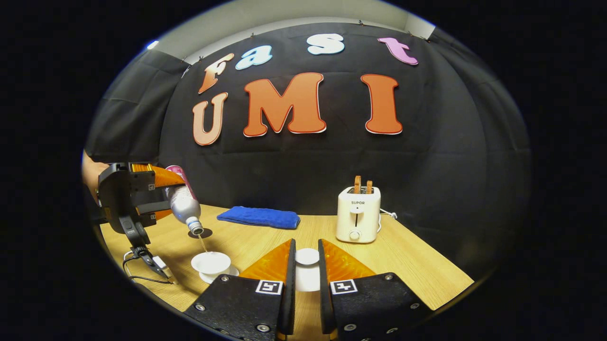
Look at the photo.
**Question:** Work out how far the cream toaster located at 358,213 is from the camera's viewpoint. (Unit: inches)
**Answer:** 14.4 in

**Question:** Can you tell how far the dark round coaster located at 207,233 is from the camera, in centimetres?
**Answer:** 44.6 cm

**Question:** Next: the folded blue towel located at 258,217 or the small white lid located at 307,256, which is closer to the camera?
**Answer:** the small white lid

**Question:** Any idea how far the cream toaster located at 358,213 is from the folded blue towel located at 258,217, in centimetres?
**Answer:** 42.0 cm

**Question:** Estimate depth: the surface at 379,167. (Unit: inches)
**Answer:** 22.5 in

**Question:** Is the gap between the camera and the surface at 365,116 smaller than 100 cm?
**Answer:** yes

